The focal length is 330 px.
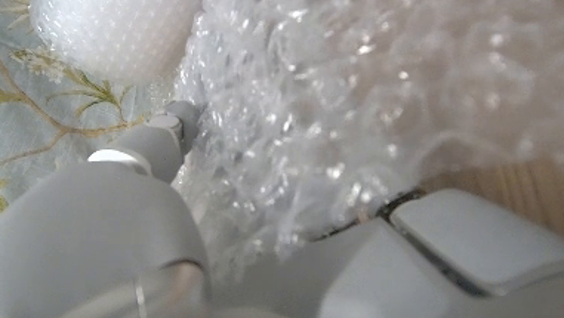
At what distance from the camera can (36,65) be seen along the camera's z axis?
51.5 cm

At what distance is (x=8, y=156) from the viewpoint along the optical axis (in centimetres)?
42.3

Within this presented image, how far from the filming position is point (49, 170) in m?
0.446

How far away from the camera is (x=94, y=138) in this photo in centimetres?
51.1

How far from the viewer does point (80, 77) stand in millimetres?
548

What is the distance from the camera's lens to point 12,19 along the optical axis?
53.1 centimetres

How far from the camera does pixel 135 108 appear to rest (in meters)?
0.568

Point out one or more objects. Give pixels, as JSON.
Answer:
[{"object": "sheet", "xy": [443, 24]}]

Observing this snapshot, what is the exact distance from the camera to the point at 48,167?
1.463ft
